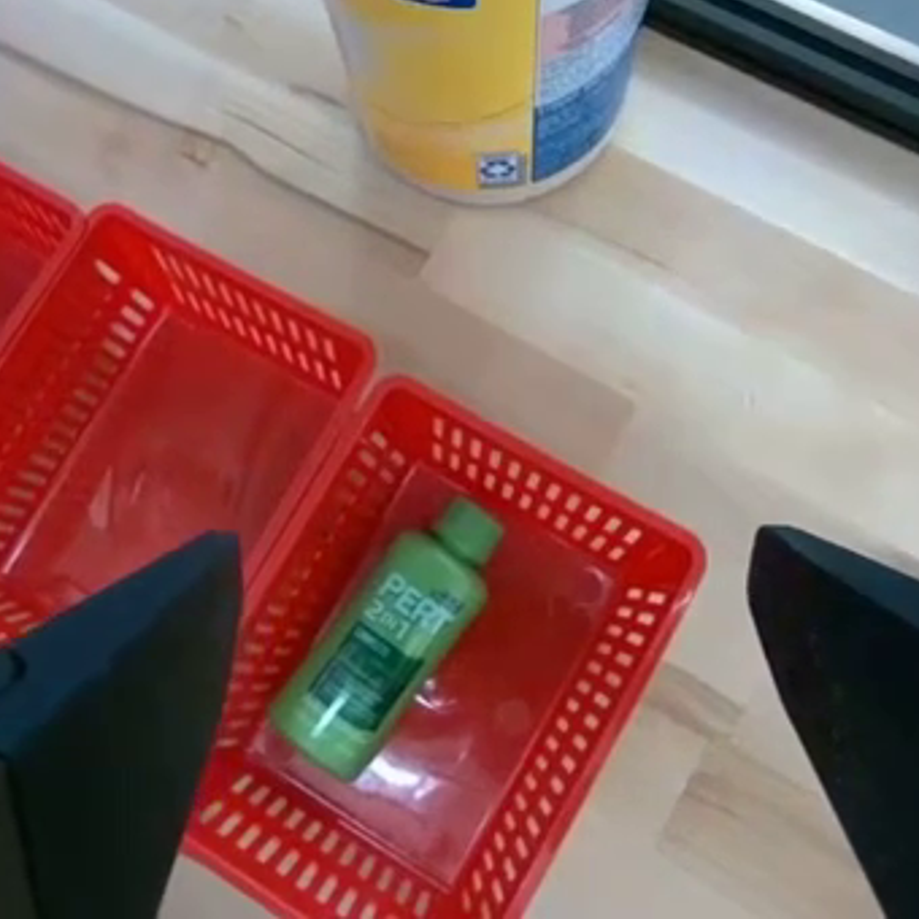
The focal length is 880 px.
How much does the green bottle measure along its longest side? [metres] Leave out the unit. 0.099
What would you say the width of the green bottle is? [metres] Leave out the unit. 0.035
